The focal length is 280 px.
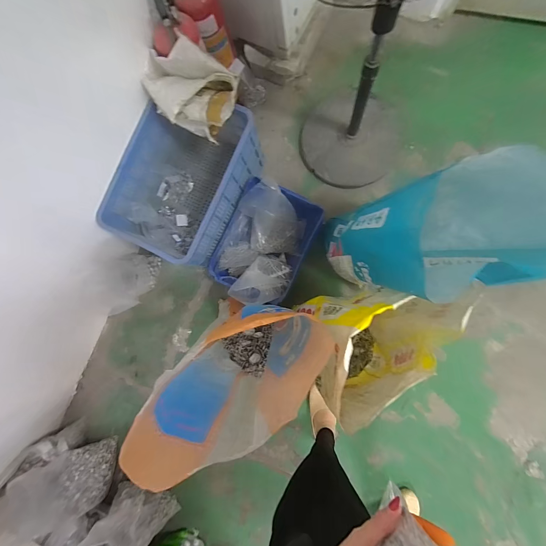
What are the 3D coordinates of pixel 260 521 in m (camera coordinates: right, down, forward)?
(-0.050, 0.992, 1.110)

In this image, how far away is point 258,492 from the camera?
3.747 ft

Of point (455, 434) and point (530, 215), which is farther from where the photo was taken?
point (455, 434)

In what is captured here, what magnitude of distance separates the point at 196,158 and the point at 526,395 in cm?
154.9

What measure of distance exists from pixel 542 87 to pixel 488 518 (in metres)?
1.673

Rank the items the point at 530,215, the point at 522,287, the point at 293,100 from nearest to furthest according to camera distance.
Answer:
the point at 530,215 < the point at 522,287 < the point at 293,100

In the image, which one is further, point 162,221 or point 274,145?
point 274,145

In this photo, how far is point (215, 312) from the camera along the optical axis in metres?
1.118

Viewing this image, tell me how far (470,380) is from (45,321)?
148.0cm

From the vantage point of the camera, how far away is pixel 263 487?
1.144m

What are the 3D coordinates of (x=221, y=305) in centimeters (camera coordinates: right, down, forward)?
(-20.7, 12.9, 110.7)

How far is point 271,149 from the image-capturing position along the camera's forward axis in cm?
117.7

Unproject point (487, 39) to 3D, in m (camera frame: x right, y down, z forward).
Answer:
(0.835, -0.910, 1.084)

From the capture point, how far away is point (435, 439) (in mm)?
1022

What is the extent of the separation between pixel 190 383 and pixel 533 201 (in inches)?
32.39

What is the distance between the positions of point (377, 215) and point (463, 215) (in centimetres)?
21.1

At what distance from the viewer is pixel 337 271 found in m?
0.966

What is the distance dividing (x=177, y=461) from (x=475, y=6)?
165.8 cm

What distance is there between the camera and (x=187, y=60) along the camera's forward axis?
28.66 inches

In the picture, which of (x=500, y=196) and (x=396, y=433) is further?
(x=396, y=433)

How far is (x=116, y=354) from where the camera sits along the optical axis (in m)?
1.136

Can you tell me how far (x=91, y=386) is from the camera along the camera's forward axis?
3.826ft

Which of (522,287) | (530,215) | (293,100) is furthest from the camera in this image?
(293,100)
